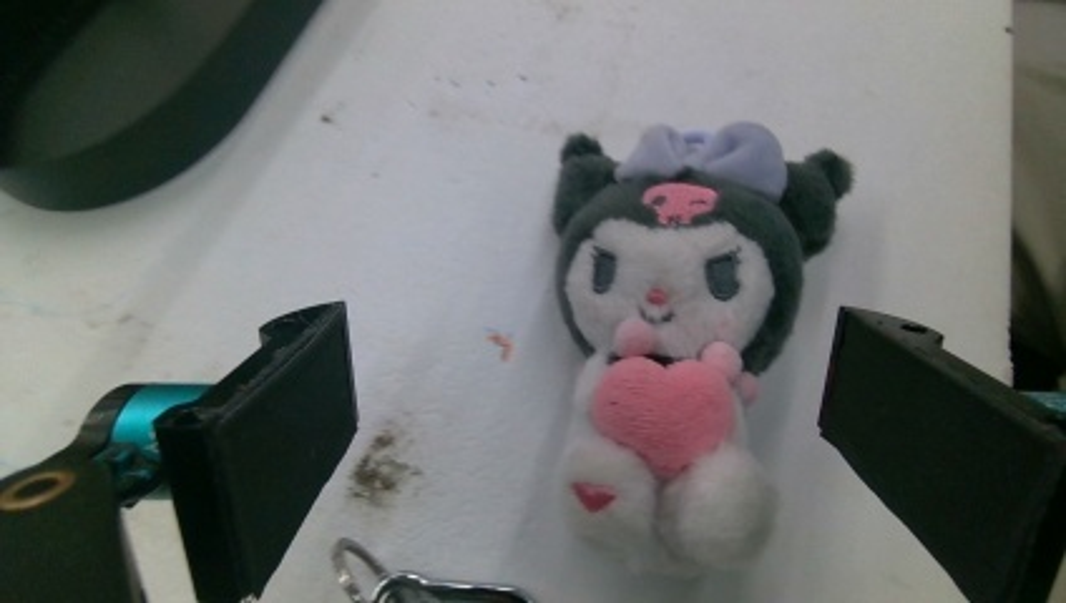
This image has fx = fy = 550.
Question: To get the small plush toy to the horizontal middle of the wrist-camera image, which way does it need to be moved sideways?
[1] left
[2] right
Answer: [1] left

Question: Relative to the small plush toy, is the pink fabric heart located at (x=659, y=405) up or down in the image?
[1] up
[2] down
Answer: [2] down

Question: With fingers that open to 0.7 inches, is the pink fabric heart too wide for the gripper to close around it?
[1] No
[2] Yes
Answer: [2] Yes

